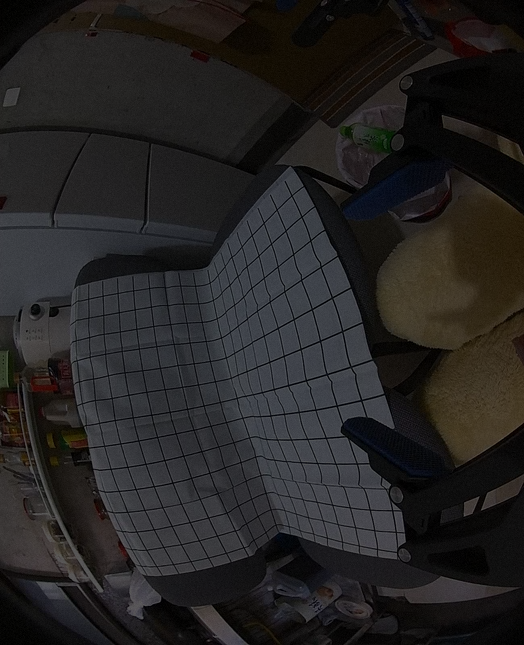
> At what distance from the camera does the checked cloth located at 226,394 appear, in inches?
20.4
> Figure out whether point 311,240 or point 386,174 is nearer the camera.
point 386,174
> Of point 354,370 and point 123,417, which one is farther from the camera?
point 123,417
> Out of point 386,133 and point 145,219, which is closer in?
point 386,133
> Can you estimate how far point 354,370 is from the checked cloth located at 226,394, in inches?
12.7
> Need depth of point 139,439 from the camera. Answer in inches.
14.8
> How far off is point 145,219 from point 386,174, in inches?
25.6
